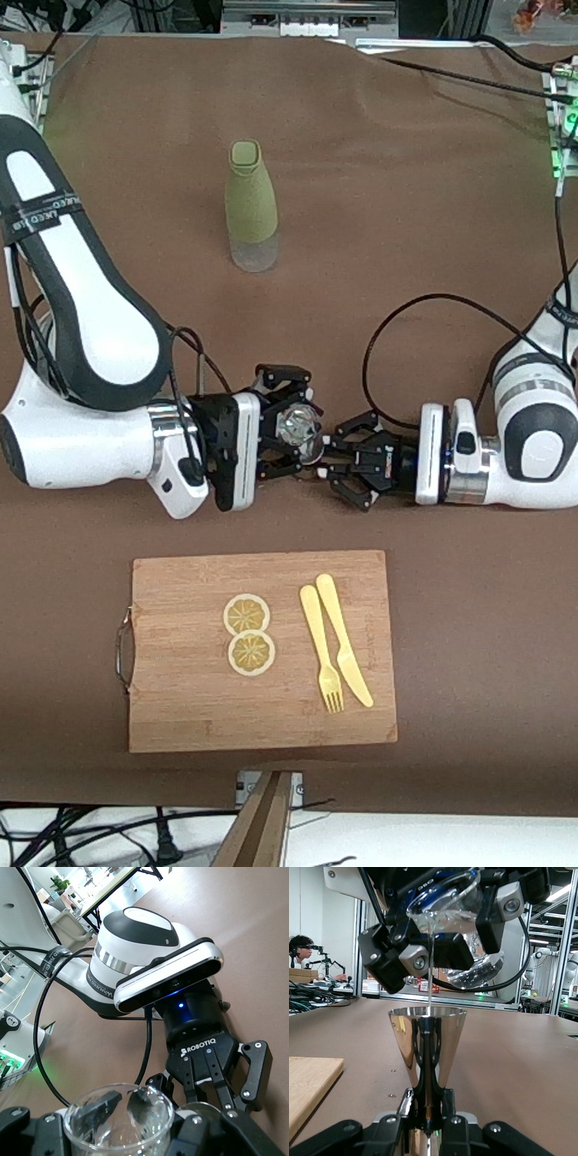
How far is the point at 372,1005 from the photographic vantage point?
1.109 meters

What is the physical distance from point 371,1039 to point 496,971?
0.380 m

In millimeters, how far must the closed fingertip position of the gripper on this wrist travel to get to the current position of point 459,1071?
255

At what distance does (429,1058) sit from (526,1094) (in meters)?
0.273

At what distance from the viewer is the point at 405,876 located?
0.679ft

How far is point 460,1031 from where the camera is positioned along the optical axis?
13.7 cm

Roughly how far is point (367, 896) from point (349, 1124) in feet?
0.662

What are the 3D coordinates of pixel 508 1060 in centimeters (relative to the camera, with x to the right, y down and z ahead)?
(16.2, 10.5, 49.5)

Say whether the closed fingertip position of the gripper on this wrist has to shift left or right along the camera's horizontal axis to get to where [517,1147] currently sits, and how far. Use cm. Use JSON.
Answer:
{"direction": "right", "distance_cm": 3.7}

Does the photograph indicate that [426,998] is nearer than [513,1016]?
No

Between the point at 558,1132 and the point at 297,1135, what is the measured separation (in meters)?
0.273

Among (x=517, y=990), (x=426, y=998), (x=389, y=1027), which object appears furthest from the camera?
(x=517, y=990)

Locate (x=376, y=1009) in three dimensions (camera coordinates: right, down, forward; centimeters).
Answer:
(-24.1, -0.6, 99.4)

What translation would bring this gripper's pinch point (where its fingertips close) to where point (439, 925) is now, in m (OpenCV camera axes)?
(0.008, -0.135, 0.028)

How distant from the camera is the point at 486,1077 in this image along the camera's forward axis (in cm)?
39.0

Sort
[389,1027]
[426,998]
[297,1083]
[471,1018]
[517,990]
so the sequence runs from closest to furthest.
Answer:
[297,1083], [389,1027], [471,1018], [426,998], [517,990]

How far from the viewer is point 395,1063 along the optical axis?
421 mm

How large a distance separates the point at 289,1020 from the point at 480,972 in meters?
0.630

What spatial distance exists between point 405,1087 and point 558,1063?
35.5 centimetres

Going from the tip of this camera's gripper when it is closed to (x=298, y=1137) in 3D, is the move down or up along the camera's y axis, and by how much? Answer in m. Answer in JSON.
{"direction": "down", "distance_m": 0.052}

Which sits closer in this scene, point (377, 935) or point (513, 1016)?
point (377, 935)

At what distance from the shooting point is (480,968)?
0.819ft

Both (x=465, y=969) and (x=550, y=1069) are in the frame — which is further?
(x=550, y=1069)

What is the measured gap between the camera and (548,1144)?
9.16 inches

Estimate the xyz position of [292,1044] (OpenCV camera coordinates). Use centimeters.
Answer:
(-27.9, 6.5, 47.3)

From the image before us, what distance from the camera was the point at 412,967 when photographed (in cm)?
19.3

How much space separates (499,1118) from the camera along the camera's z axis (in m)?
0.275
